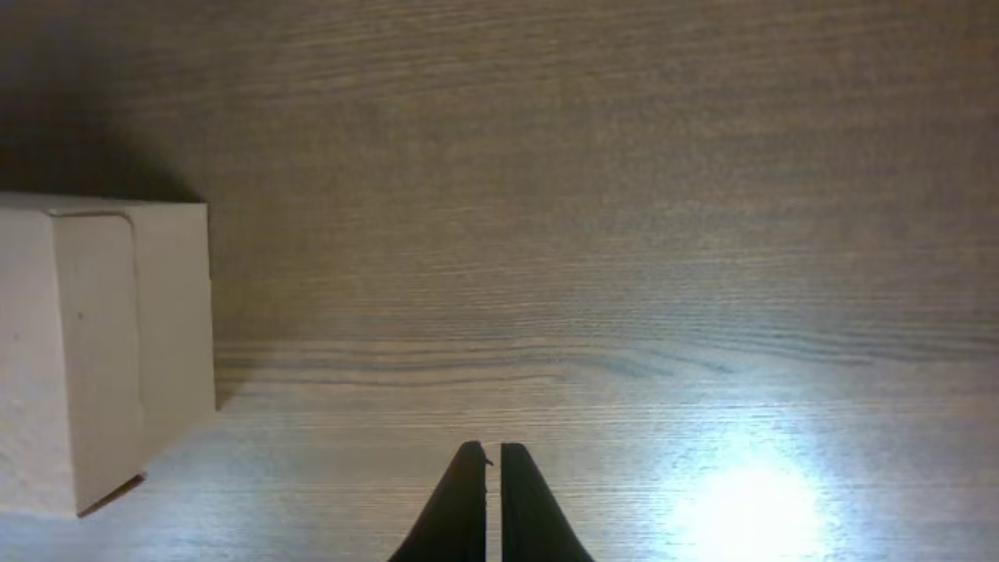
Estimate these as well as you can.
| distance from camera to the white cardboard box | 23.0 centimeters |
